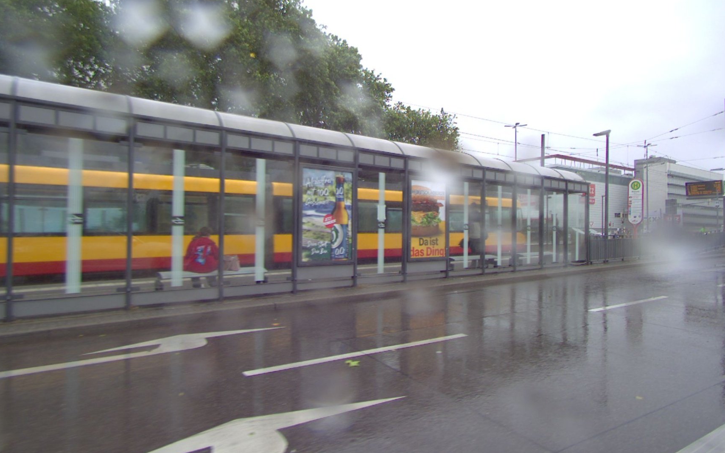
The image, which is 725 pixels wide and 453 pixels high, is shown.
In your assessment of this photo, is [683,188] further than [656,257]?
Yes

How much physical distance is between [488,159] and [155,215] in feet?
32.2

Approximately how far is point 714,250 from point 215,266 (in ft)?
78.1

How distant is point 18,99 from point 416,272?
7678 millimetres

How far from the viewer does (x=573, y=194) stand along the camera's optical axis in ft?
45.6

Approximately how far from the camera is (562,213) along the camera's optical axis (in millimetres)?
13454

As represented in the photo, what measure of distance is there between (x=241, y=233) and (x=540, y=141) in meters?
28.9

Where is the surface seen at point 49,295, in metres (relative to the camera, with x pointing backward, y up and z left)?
(-6.56, -1.06, 5.01)

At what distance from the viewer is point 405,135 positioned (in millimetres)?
51464

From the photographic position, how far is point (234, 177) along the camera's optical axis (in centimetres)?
1386

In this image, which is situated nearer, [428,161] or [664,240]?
[428,161]

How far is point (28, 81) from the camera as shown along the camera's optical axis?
18.4ft

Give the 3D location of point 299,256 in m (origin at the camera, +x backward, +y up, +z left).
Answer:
(-7.83, -0.55, 1.18)

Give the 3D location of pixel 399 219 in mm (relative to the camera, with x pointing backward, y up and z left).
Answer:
(-9486, 166, -826)

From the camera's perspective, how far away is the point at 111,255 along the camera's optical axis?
11.6 metres

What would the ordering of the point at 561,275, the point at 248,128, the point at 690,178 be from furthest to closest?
the point at 690,178, the point at 561,275, the point at 248,128

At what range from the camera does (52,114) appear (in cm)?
552

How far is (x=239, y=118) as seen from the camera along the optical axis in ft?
24.3

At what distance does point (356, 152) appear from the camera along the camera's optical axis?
337 inches

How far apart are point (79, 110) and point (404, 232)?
629cm

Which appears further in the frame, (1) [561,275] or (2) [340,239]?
(1) [561,275]

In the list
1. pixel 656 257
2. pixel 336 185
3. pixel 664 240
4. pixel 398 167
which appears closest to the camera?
pixel 336 185

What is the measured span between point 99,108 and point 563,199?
1274 centimetres
